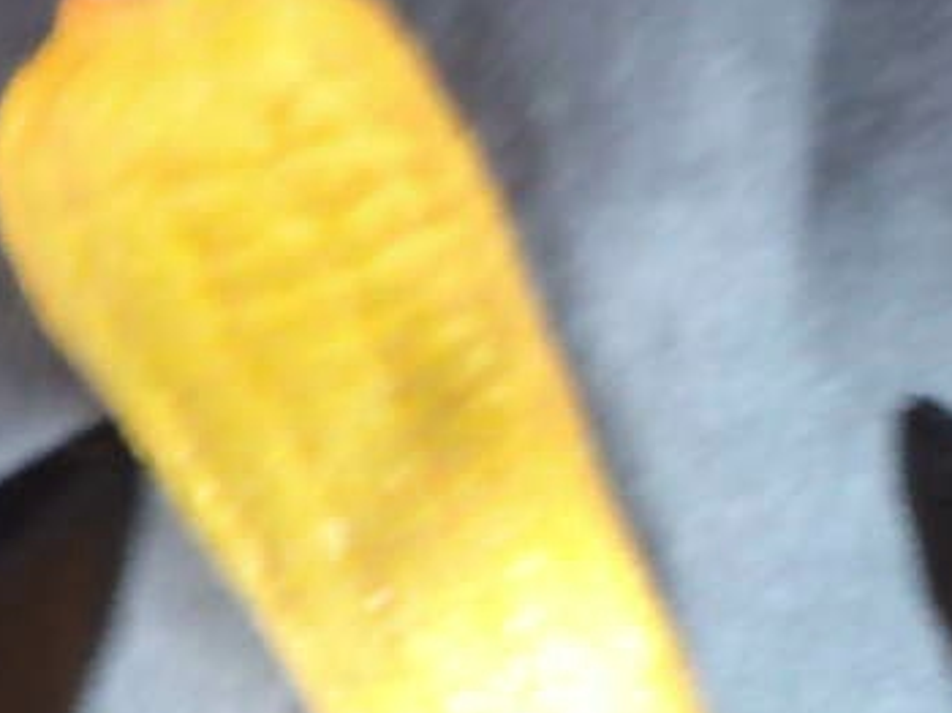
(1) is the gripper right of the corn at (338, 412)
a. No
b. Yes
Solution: b.
